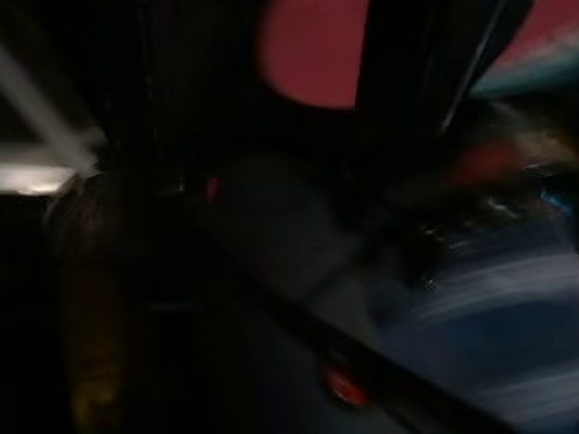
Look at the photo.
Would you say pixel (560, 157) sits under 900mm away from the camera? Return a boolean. true
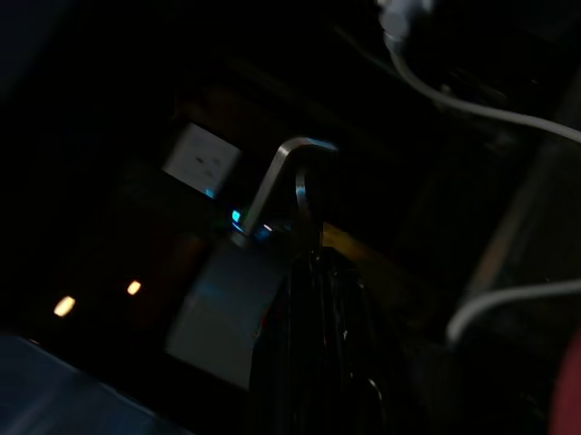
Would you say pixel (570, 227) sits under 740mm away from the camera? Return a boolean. true
